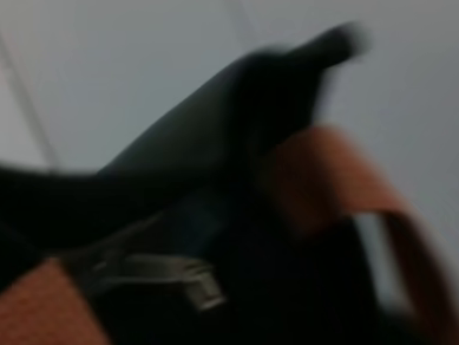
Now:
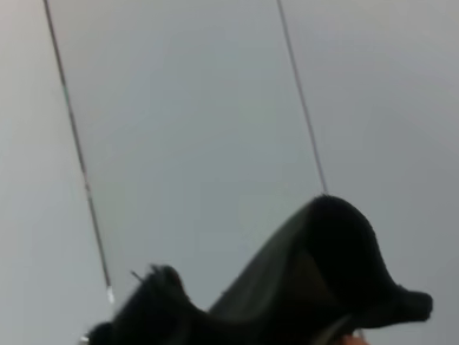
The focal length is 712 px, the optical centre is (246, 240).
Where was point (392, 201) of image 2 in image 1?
[319, 21]
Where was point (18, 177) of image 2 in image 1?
out of view
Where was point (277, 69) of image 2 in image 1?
out of view
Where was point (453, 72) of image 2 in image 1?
out of view
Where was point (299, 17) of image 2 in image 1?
out of view
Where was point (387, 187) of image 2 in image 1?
[312, 6]
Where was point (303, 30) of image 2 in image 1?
out of view
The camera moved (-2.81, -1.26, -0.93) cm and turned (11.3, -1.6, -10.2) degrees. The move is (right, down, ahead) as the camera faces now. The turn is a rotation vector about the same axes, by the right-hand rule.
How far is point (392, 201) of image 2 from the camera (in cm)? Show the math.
In image 1: (319, 21)
Lens distortion: small
Corrected for the turn = (319, 21) rotated by (-11.3, 1.6, 10.2) degrees = (360, 184)
Shift in x = 360 - 392 = -32 px
Pixels from centre = 360 - 246 = 114 px
Depth = (focal length * move right - pixels from centre * move ahead) / shift = (712 * (-2.81) - 114 * (-0.93)) / (-32) = (-2000.72 - (-106.02)) / (-32) = -1894.7 / (-32) = 59.2 cm
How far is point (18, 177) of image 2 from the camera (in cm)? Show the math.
In image 1: out of view, so can't triangulate
Depth: about 83.1 cm
